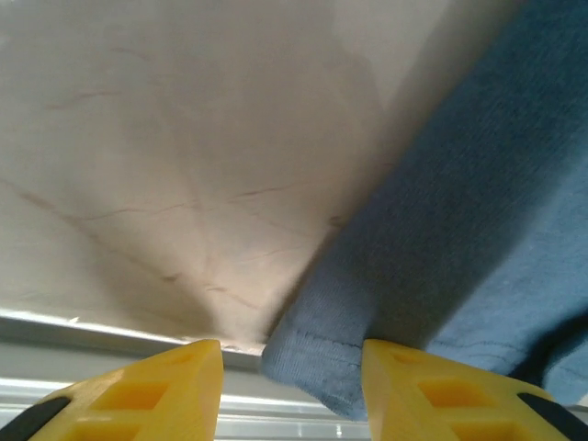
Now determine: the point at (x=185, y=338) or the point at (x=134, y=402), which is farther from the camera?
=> The point at (x=185, y=338).
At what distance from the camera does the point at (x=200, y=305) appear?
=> About 8.7 cm.
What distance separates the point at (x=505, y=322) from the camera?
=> About 10.1 cm.
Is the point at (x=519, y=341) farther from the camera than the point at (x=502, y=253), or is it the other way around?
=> The point at (x=519, y=341).
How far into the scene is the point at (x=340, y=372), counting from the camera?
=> About 9.8 cm.
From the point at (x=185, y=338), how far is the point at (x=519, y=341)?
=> About 9.9 cm.
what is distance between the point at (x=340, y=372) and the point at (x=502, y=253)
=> About 5.1 cm.
